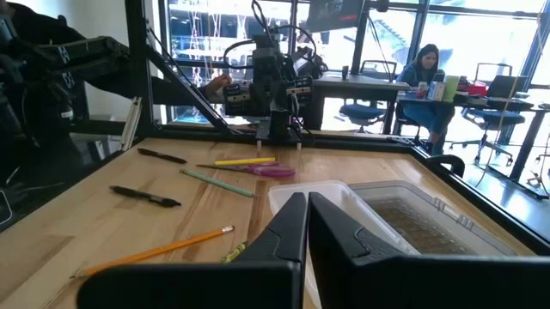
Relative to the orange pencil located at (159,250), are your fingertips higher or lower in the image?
Higher.
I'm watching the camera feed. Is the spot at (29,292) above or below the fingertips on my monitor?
Below.
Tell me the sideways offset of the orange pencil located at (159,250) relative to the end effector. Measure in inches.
6.3 inches to the left.
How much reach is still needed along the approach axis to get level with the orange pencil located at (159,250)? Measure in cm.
About 18.3 centimeters.
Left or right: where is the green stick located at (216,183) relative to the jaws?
Left.
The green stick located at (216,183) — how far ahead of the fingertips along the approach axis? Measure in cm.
About 37.2 centimeters.
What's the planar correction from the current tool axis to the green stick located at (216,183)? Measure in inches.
5.1 inches to the left / 6.9 inches down.
